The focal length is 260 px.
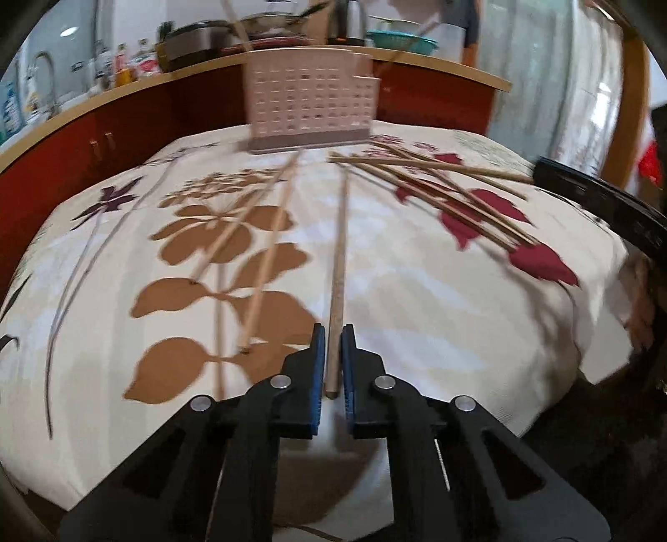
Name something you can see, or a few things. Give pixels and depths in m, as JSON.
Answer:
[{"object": "holder", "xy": [311, 104], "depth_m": 0.287}, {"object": "desk", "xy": [417, 313], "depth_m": 0.144}]

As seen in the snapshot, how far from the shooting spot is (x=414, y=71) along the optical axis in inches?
21.30

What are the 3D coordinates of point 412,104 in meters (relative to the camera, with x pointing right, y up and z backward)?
(0.231, 0.489, -0.621)

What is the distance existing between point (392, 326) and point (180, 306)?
128mm

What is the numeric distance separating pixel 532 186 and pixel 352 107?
31.9 cm

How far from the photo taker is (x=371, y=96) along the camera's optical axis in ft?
1.004

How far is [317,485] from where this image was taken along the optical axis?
77 millimetres

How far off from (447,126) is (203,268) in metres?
0.785

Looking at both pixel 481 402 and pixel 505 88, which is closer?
pixel 481 402

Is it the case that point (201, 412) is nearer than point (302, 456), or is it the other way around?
point (201, 412)

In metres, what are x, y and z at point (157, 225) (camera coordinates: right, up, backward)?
(-0.166, 0.041, -0.197)

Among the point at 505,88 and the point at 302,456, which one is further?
the point at 505,88

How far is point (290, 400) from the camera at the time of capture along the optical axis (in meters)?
0.072

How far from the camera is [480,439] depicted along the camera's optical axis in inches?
1.90

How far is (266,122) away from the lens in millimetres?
288

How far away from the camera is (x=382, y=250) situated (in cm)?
18.2

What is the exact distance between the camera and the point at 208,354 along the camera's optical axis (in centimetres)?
11.9

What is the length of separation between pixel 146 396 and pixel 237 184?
220mm
